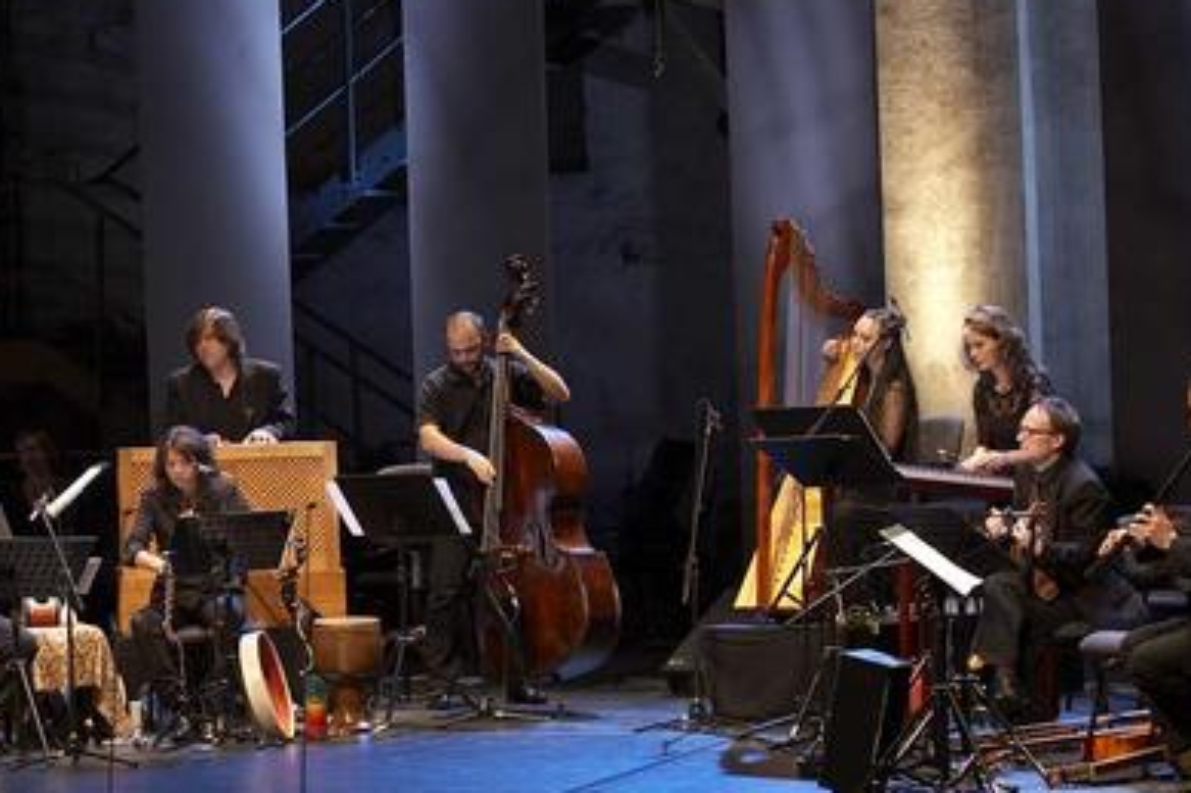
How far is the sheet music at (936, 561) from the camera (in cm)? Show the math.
Edge pixels: (884, 527), (975, 591)
True size ~ 34.1 cm
Size in pixels = sqrt((975 - 884)**2 + (591 - 527)**2) = 111 px
Focal length ~ 2670 px
Distance = focal length * true size / size in pixels = 2670 * 34.1 / 111 = 820.2 cm
